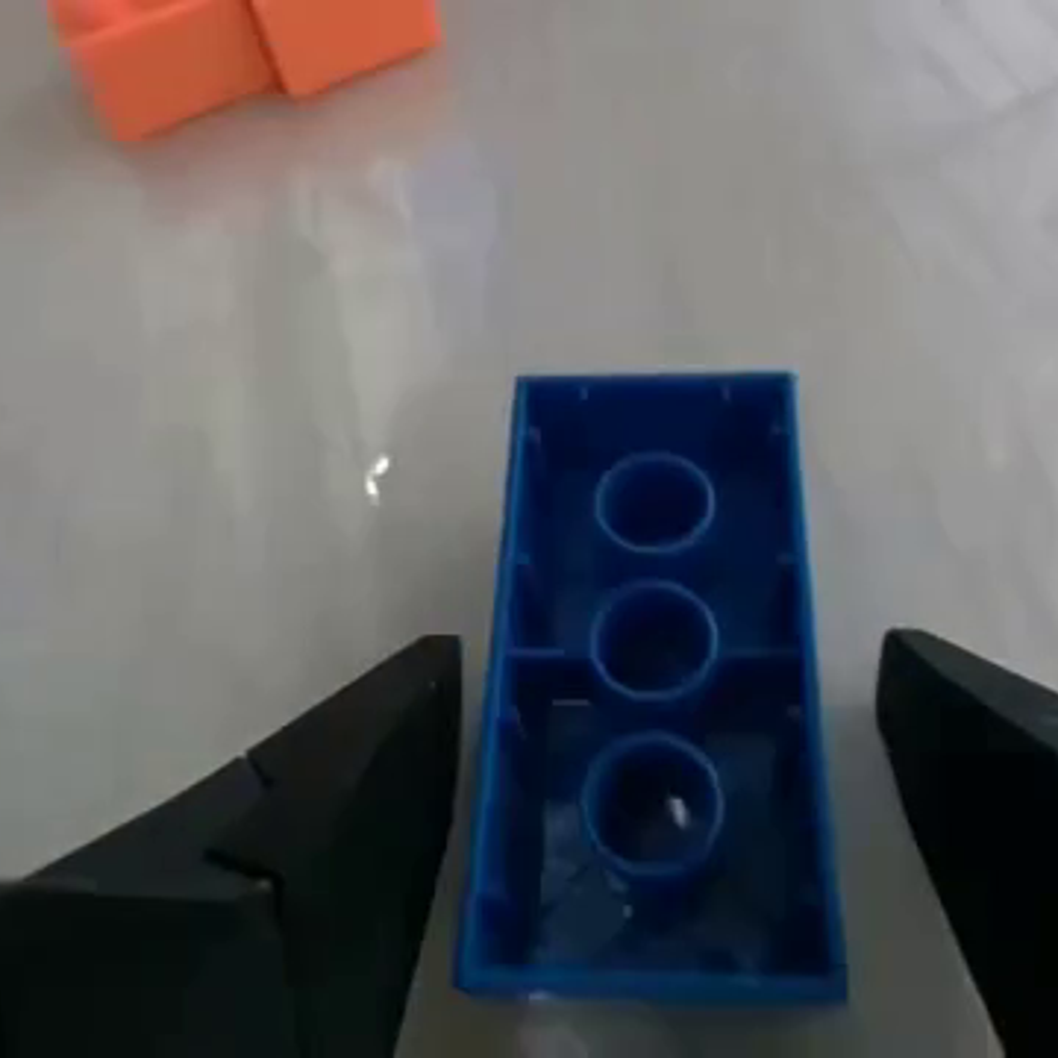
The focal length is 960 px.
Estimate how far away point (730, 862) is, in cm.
9.7
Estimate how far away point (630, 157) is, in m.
0.160
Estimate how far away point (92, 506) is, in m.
0.131
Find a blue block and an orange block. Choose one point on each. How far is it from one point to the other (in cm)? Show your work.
Blue block: at (653, 897), depth ≈ 9.1 cm
Orange block: at (171, 60), depth ≈ 17.0 cm
Offset in the image plane ≈ 14.4 cm
Depth offset = 17.0 − 9.1 = 7.9 cm
Straight-line distance = √(offset in the image plane² + depth offset²) = √(14.4² + 7.9²) = 16.4 cm
